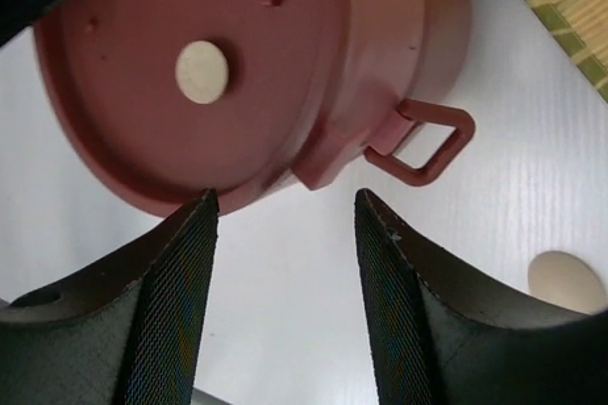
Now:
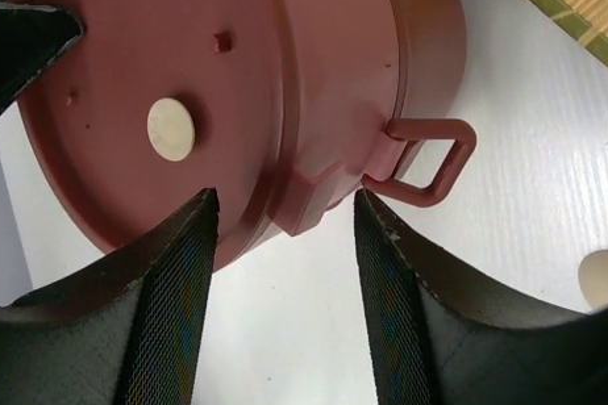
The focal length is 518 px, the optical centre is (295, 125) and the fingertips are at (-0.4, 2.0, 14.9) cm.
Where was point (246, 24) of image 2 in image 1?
out of view
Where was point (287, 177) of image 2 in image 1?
[318, 135]
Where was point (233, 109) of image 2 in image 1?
[272, 63]
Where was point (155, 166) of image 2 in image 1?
[178, 106]
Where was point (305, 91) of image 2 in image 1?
[351, 59]
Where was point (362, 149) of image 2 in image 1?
[375, 122]
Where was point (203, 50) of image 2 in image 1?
[250, 1]
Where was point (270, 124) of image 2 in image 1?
[309, 83]
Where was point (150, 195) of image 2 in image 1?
[162, 135]
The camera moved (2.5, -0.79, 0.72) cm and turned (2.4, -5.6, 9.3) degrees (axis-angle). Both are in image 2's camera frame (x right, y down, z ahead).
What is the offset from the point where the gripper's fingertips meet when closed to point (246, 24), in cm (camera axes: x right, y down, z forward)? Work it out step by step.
In image 1: out of view, so can't triangulate
Depth ≈ 14.7 cm
Right of the camera = (x − centre x) × depth / focal length = (246 − 295) × 14.7 / 518 = -1.4 cm
Down from the camera = (y − centre y) × depth / focal length = (24 − 125) × 14.7 / 518 = -2.9 cm
From the fingertips = (right, down, depth) − fingertips = (-1.4, -2.9, 14.7) − (-0.4, 2.0, 14.9) = (-1.0, -4.9, -0.2) cm
Between the fingers? no
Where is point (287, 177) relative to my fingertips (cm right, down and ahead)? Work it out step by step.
In image 1: (318, 135)
Lens distortion: small
With the camera's turn undone = (318, 135) rotated by (-2.4, 5.6, -9.3) degrees = (372, 149)
Disparity in x = 372 − 287 = 85 px
Pixels from centre = 372 − 295 = 77 px
Depth = (focal length × move right − pixels from centre × move ahead) / disparity = (518 × 2.5 − 77 × 0.72) / 85 = (1295 − 55.44) / 85 = 1239.56 / 85 = 14.6 cm
Right of the camera = (x − centre x) × depth / focal length = (287 − 295) × 14.6 / 518 = -0.2 cm
Down from the camera = (y − centre y) × depth / focal length = (177 − 125) × 14.6 / 518 = 1.5 cm
From the fingertips = (right, down, depth) − fingertips = (-0.2, 1.5, 14.6) − (-0.4, 2.0, 14.9) = (0.2, -0.5, -0.3) cm
Between the fingers? yes
